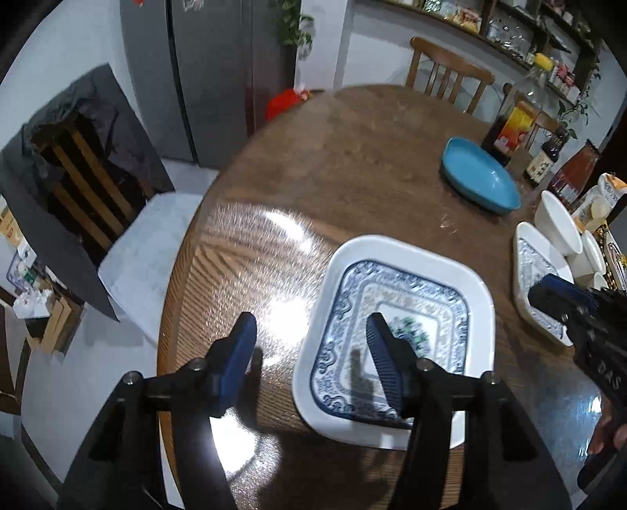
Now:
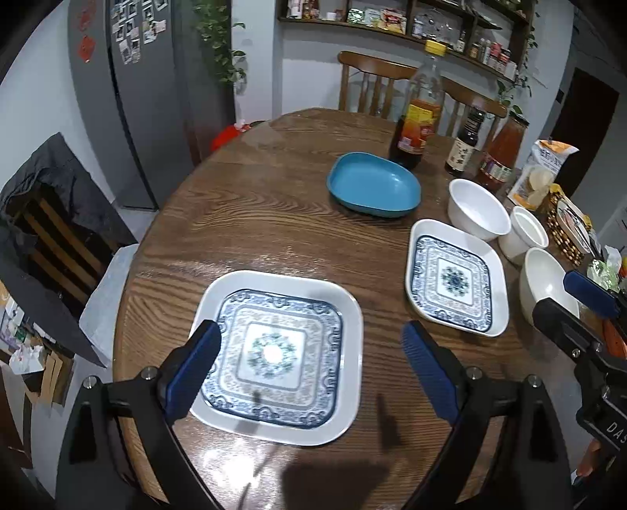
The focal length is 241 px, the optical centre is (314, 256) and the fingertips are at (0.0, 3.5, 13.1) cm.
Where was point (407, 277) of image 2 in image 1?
[514, 275]
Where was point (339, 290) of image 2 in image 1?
[472, 277]
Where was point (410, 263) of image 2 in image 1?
[516, 263]
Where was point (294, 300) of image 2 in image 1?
[426, 281]
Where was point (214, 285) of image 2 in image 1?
[339, 249]
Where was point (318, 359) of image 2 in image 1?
[448, 352]
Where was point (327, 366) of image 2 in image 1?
[455, 359]
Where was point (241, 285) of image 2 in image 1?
[369, 254]
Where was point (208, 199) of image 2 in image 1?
[299, 149]
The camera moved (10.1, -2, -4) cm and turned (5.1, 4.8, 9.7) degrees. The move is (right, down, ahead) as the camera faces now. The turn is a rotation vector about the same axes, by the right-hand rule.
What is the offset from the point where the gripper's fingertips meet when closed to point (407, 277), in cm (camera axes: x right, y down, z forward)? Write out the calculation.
Same point in image 1: (514, 275)
Lens distortion: too large to triangulate
Depth: about 24.0 cm
Right of the camera: about 9.8 cm
Down from the camera: about 2.1 cm
Offset = (right, down, depth) - fingertips = (9.8, 2.1, 24.0) - (0.0, 3.5, 13.1) = (9.8, -1.4, 10.9) cm
Would the fingertips close on that exact spot? no
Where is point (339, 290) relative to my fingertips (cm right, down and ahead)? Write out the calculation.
Same point in image 1: (472, 277)
Lens distortion: too large to triangulate
Depth: about 22.4 cm
Right of the camera = (x - centre x) * depth / focal length = (339 - 314) * 22.4 / 241 = 2.3 cm
Down from the camera = (y - centre y) * depth / focal length = (290 - 256) * 22.4 / 241 = 3.2 cm
Offset = (right, down, depth) - fingertips = (2.3, 3.2, 22.4) - (0.0, 3.5, 13.1) = (2.3, -0.3, 9.3) cm
Would the fingertips close on that exact spot? no
